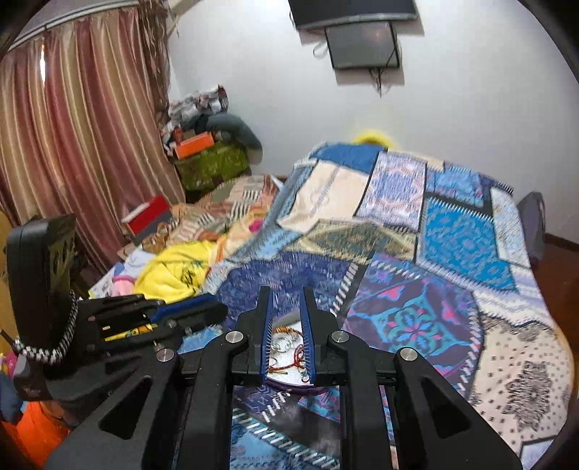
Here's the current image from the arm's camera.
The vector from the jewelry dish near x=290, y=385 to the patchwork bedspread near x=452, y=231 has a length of 501 millimeters.
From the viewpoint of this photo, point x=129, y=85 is 1204 millimeters away.
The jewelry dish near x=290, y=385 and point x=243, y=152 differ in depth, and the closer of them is the jewelry dish near x=290, y=385.
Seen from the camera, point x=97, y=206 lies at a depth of 1236 millimeters.
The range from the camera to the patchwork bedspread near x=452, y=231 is 432 millimeters.
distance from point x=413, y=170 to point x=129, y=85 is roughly 2100 millimeters
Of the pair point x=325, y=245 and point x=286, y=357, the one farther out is point x=325, y=245.
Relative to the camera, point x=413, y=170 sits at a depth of 586 millimeters.
